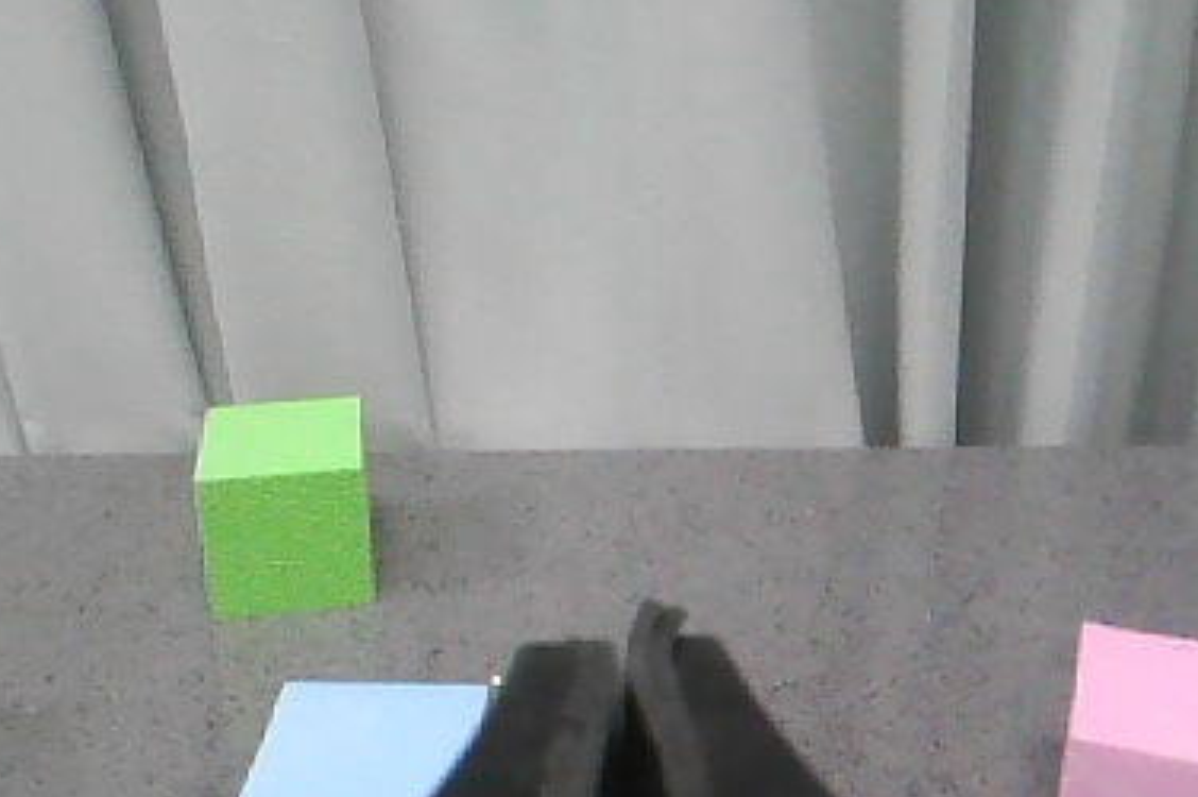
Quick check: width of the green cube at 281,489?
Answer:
6.1 cm
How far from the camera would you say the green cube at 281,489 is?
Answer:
57.1 cm
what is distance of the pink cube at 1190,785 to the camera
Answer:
42.0 cm
